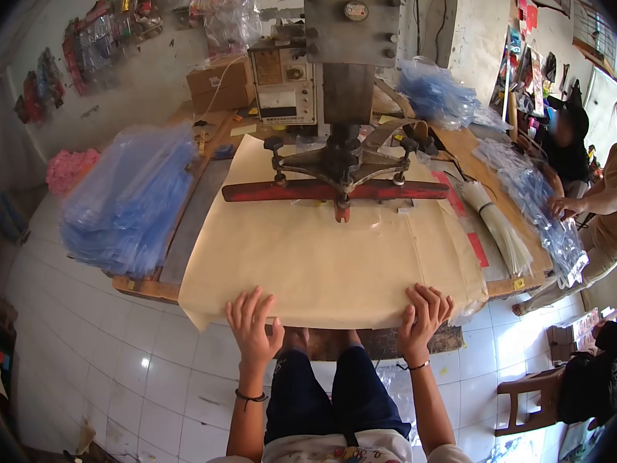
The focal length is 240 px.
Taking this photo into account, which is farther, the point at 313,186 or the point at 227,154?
the point at 227,154

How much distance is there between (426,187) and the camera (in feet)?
1.515

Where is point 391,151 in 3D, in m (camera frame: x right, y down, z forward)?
(0.239, -0.231, 0.627)

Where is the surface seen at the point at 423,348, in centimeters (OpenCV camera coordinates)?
(21.0, 21.5, 35.9)

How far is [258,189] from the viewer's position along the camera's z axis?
46.4 centimetres

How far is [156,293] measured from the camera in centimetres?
38.7

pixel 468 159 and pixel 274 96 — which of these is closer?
pixel 274 96

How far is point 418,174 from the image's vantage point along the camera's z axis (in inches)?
22.14

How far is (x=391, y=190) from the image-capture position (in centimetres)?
46.0

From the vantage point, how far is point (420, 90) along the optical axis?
2.314 feet

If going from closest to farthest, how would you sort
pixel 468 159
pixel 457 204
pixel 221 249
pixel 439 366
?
pixel 221 249, pixel 457 204, pixel 468 159, pixel 439 366

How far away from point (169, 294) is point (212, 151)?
1.543ft

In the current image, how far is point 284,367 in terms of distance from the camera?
58.4 cm

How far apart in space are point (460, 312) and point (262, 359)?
0.393m

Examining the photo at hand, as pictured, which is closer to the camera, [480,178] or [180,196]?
[180,196]

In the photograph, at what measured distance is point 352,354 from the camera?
612mm

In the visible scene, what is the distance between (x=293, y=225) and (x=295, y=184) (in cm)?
8.5

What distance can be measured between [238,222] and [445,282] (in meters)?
0.436

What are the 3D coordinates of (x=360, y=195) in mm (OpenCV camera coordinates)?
(105, -72, 470)

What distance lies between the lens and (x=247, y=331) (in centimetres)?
36.8

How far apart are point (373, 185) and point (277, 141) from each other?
0.206 m

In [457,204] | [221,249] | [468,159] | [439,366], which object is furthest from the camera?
[439,366]

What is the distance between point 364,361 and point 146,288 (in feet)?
1.903
